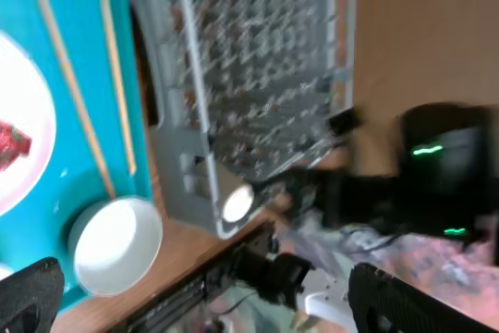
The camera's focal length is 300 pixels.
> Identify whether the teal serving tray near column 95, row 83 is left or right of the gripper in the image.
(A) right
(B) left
(B)
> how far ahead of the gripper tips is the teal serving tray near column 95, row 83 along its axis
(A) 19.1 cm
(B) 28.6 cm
(B)
